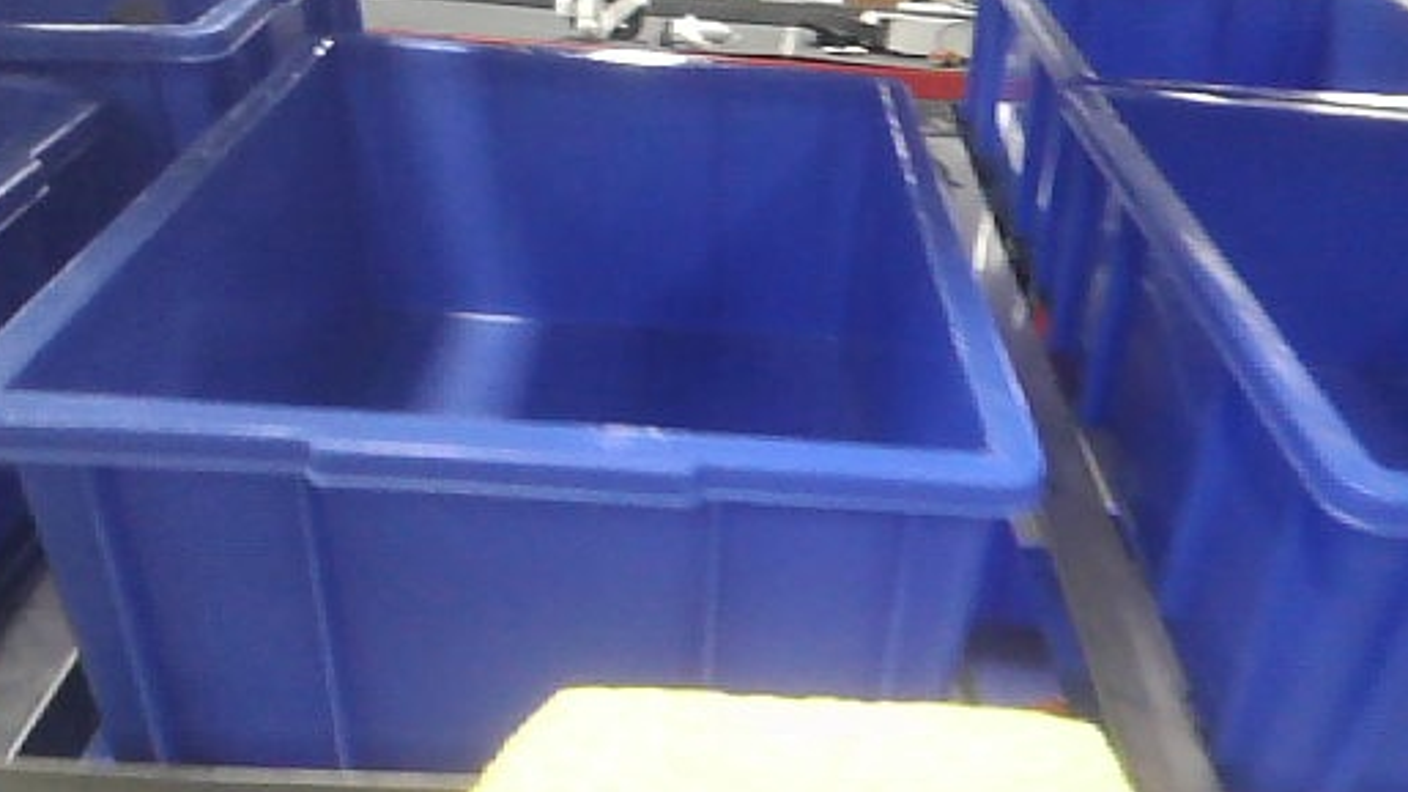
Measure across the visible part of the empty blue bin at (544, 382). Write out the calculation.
Actual size ≈ 36.2 cm
Opposite edges: (10, 466), (985, 313)
Size in the image = √((985 − 10)² + (466 − 313)²) = 987 px
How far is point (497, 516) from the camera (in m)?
0.46
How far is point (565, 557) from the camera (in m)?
0.47
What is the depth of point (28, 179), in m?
0.62
